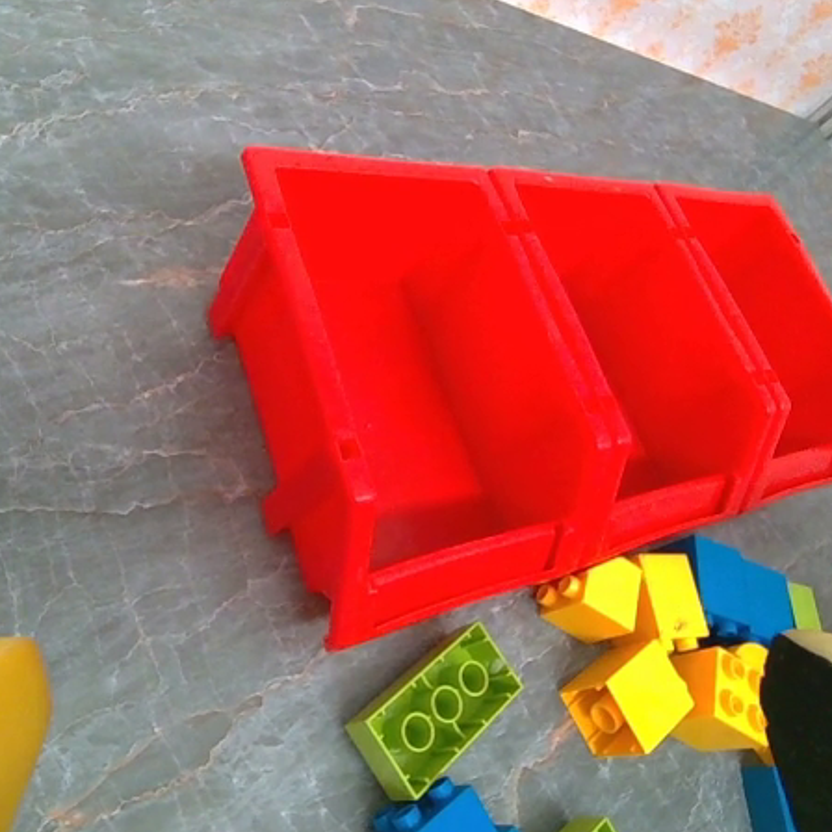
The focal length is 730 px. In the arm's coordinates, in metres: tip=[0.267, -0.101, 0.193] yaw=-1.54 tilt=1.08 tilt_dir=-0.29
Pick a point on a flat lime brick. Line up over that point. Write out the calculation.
Flat lime brick: pixel (437, 706)
Where the gripper would land: (124, 770)
Offset right in the image ≈ 0.109 m
Offset up in the image ≈ 0.025 m
Image right, in the arm's axes = (cos(yaw), sin(yaw)) = (cos(-1.54), sin(-1.54)) = (0.031, -1.000)
Image up, in the arm's axes = (-sin(yaw), cos(yaw)) = (1.000, 0.031)
Move = offset right × image right + offset up × image up = 0.109 × (0.031, -1.000) + 0.025 × (1.000, 0.031) = (0.028, -0.108) m
Target = tip + move = (0.267, -0.101) + (0.028, -0.108) = (0.295, -0.209) m
Distance to move = √(0.028² + (-0.108)²) = 0.112 m
Lined up to begin with (within 0.02 m)? 0.112 ≥ 0.02, so no
